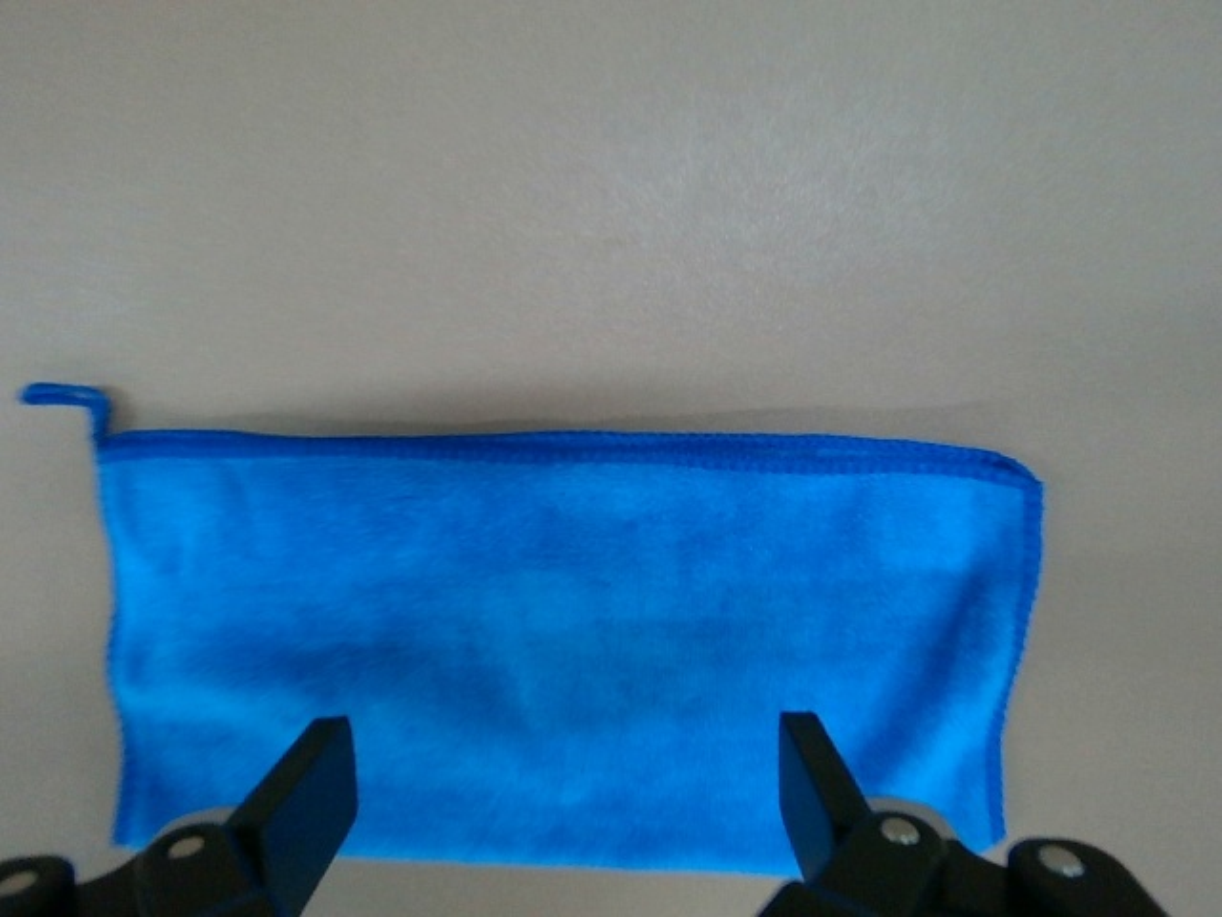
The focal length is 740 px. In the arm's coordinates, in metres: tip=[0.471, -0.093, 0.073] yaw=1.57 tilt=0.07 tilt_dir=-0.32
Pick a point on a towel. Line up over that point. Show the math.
Towel: at (562, 629)
Going straight down, the gripper lands at: (584, 603)
Gap right in the image ≈ -0.008 m
Gap up in the image ≈ -0.010 m
Image right, in the arm's axes = (cos(yaw), sin(yaw)) = (cos(1.57), sin(1.57)) = (0.001, 1.000)
Image up, in the arm's axes = (-sin(yaw), cos(yaw)) = (-1.000, 0.001)
Move = gap right * image right + gap up * image up = -0.008 * (0.001, 1.000) + (-0.010) * (-1.000, 0.001) = (0.010, -0.008) m
Target = tip + move = (0.471, -0.093) + (0.010, -0.008) = (0.481, -0.101) m
Length of the move = sqrt(0.010^2 + (-0.008)^2) = 0.013 m
Lined up before the move (within 0.02 m)? 0.013 < 0.02, so yes
